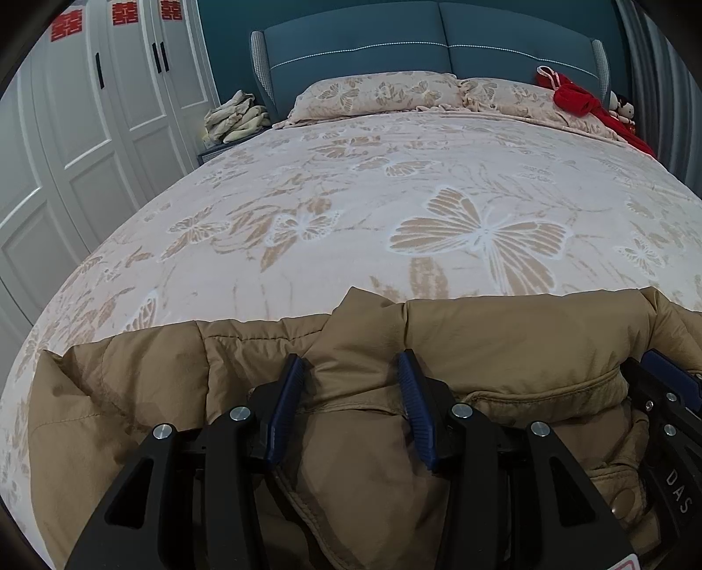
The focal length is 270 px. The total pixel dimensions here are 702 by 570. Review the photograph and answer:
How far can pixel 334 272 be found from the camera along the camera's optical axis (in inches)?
6.88

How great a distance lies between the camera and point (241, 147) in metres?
0.696

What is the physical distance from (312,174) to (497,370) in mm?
329

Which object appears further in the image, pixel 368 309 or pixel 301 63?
pixel 301 63

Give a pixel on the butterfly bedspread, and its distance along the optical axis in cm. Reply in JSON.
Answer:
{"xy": [394, 183], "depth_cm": 26.9}

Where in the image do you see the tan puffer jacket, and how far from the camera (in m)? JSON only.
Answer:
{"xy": [505, 343], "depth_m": 0.097}

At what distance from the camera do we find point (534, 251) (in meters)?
0.159

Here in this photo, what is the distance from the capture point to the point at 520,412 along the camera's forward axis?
0.082 meters

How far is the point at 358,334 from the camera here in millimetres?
117

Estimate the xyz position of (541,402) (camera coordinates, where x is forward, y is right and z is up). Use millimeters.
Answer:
(78, 70, -40)

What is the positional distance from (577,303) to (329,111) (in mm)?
957

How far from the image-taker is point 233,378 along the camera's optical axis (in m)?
0.103

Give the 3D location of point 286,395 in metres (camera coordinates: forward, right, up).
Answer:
(0.087, -0.023, -0.035)

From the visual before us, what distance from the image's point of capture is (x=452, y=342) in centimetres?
10.9

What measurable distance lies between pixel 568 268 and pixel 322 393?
172 mm

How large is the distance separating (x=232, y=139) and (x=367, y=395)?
148.4cm

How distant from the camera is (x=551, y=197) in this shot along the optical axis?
21.6 cm

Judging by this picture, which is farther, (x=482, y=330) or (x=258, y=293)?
(x=258, y=293)

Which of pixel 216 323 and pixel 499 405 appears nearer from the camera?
pixel 499 405
